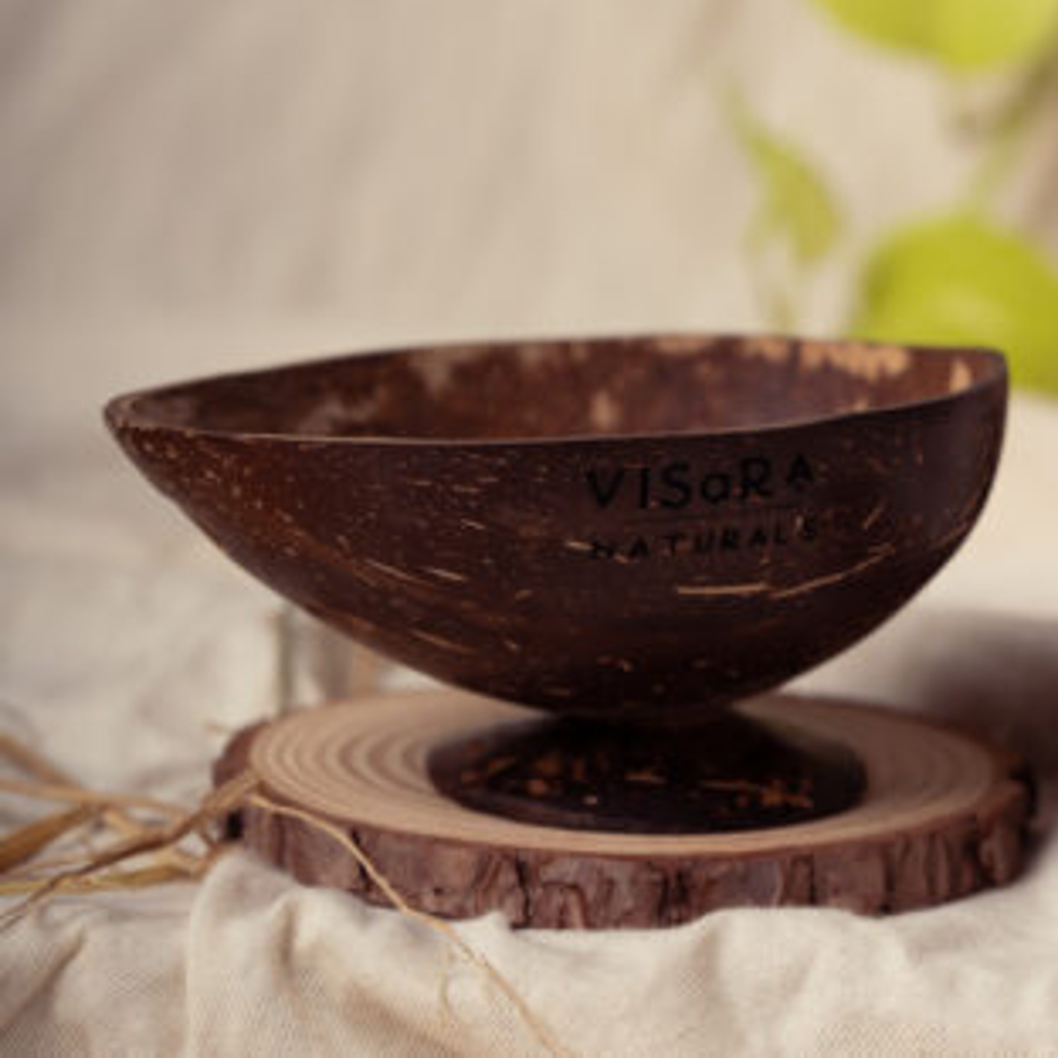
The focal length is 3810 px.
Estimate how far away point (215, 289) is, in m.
0.99
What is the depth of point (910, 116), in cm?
100.7
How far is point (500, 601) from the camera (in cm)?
52.7
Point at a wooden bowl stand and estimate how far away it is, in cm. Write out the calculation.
Position in the image: (625, 873)
Edges: (239, 812), (1025, 832)
Span in pixels = √((1025 − 239)² + (832 − 812)²) = 786 px
Real span ≈ 11.3 cm
Distance from the camera = focal length × real span / span in pixels = 3810 × 11.3 / 786 = 54.8 cm
